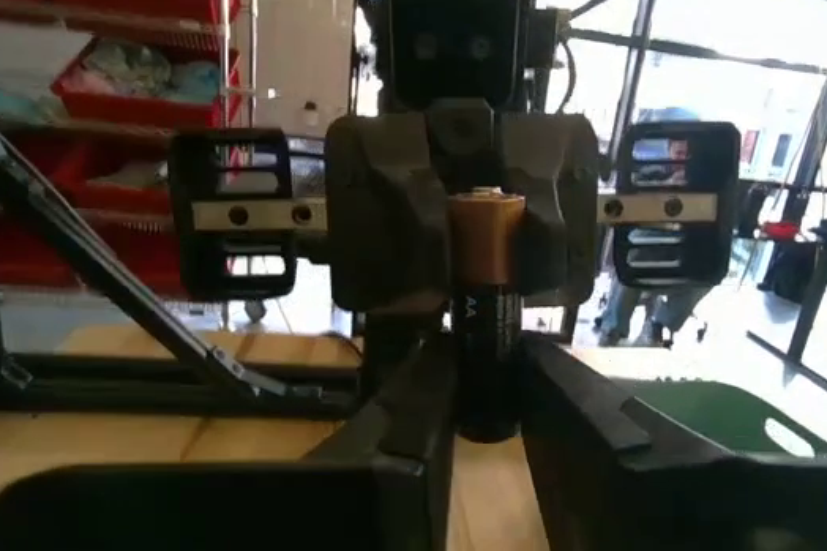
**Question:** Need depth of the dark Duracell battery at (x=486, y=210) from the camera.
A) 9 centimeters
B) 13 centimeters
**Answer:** A

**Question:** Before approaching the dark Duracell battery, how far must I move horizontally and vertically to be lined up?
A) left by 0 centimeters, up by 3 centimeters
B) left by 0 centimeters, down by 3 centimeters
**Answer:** A

